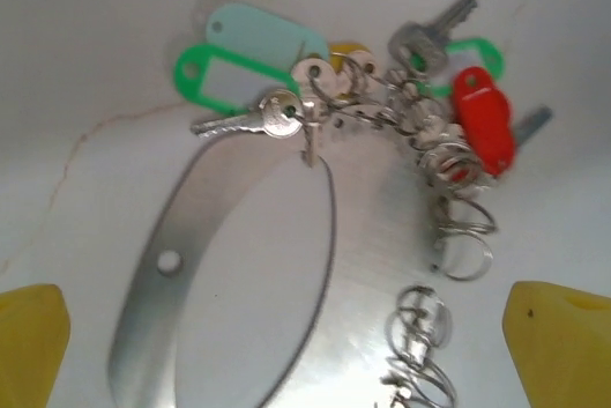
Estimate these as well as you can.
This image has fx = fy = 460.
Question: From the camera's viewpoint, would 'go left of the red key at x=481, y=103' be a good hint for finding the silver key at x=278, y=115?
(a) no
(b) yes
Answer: (b)

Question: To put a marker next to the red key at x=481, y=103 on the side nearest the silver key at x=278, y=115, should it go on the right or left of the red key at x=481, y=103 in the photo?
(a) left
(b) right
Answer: (a)

